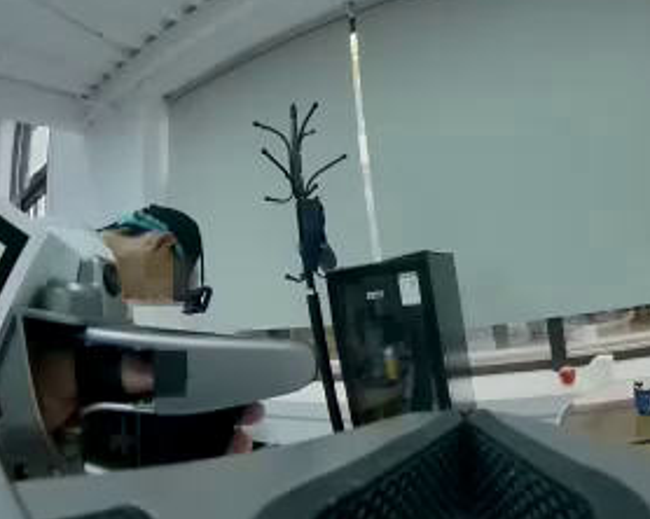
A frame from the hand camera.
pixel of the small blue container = [646, 400]
